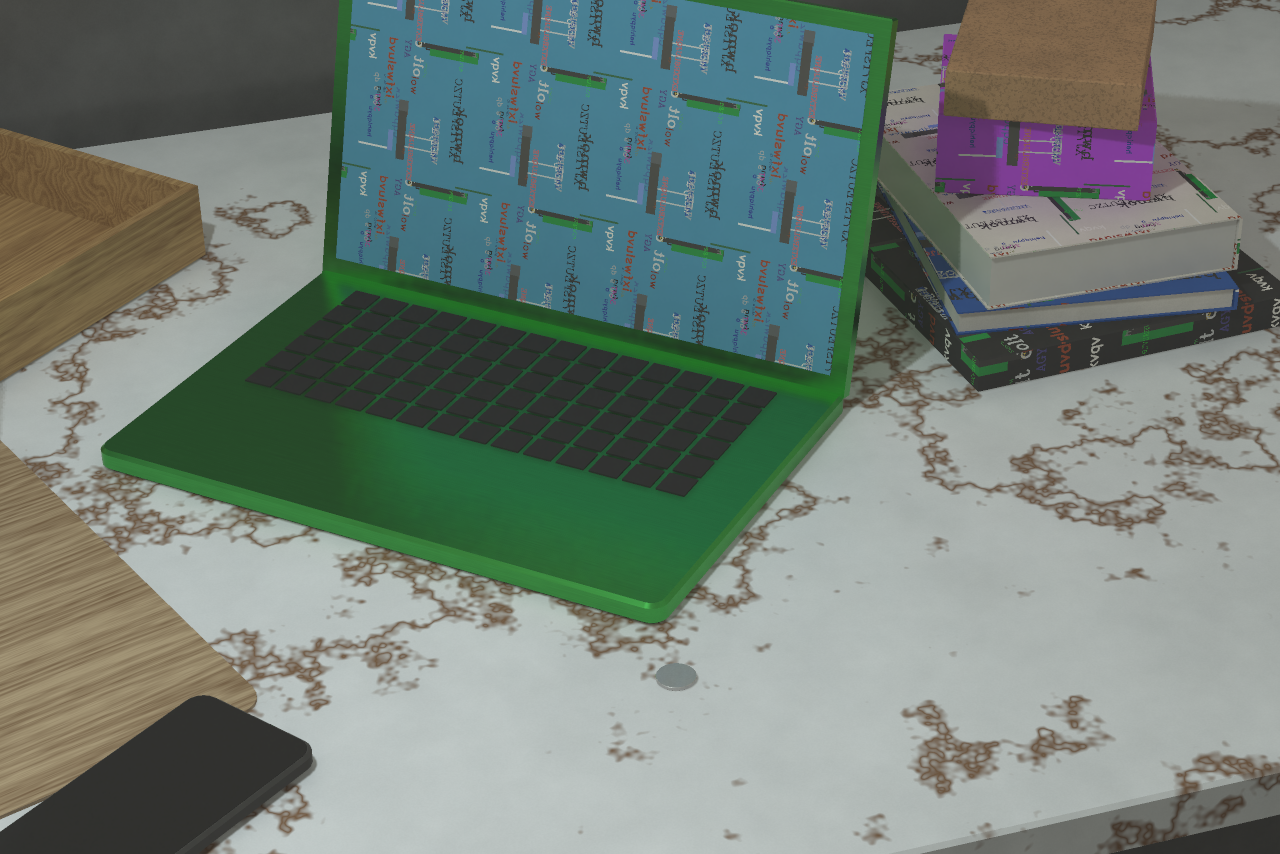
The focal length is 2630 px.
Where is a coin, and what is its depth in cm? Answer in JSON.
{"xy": [676, 677], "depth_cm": 120.0}
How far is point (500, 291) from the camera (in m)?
1.471
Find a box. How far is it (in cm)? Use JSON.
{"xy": [1052, 62], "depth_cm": 143.4}
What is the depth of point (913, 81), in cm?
176.2
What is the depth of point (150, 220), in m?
1.510
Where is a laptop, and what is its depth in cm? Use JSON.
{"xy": [558, 291], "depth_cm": 145.4}
